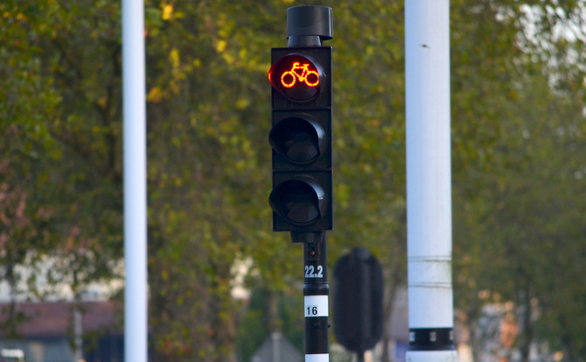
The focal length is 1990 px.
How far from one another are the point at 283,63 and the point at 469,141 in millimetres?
19656

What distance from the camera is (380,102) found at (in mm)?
28734

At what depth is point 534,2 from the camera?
27.4 m

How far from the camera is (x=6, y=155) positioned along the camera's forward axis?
26.2 m

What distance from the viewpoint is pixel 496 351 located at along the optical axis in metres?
67.8

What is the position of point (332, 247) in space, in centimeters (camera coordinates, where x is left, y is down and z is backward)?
(-65, 108, -3228)

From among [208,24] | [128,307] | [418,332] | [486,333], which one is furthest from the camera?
[486,333]

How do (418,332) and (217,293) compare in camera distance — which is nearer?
(418,332)

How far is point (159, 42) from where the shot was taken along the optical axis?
25875mm

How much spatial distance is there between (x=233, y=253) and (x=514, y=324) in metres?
39.3

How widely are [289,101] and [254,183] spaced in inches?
775

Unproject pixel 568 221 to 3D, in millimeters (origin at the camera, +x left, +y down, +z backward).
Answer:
(-7465, 1088, -53719)

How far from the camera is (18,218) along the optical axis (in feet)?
96.6

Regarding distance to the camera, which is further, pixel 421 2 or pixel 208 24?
pixel 208 24

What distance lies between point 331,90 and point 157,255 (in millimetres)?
16332

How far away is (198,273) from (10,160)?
3046 mm

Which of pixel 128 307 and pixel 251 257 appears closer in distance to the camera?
pixel 128 307

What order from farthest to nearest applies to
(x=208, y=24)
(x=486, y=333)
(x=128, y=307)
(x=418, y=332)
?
(x=486, y=333)
(x=208, y=24)
(x=128, y=307)
(x=418, y=332)

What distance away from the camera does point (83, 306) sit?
3156 cm

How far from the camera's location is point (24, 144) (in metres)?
24.0

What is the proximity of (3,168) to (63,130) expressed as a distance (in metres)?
1.31

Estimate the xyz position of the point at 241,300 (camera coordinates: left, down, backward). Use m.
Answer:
(0.76, 1.78, -29.66)

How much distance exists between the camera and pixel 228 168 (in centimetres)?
2923
